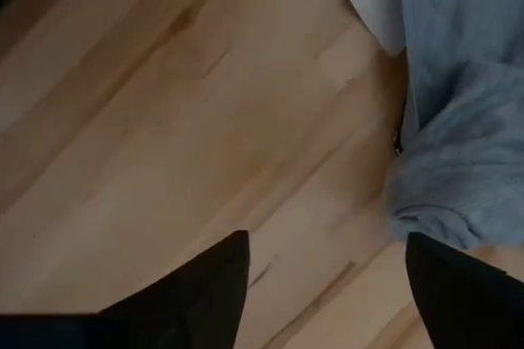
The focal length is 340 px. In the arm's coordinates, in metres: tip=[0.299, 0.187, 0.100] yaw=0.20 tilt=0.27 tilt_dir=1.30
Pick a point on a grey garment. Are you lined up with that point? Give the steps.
Grey garment: pixel (515, 170)
Going straight down, the gripper lands at: (301, 202)
Gap right in the picture ≈ 0.136 m
Gap up in the picture ≈ 0.019 m
Picture right, in the arm's axes = (cos(yaw), sin(yaw)) = (cos(0.20), sin(0.20)) = (0.980, 0.199)
Picture up, in the arm's axes = (-sin(yaw), cos(yaw)) = (-0.199, 0.980)
Move = gap right × picture right + gap up × picture up = 0.136 × (0.980, 0.199) + 0.019 × (-0.199, 0.980) = (0.129, 0.046) m
Target = tip + move = (0.299, 0.187) + (0.129, 0.046) = (0.428, 0.233) m
Length of the move = √(0.129² + 0.046²) = 0.137 m
Lined up (within 0.02 m)? 0.137 ≥ 0.02, so no
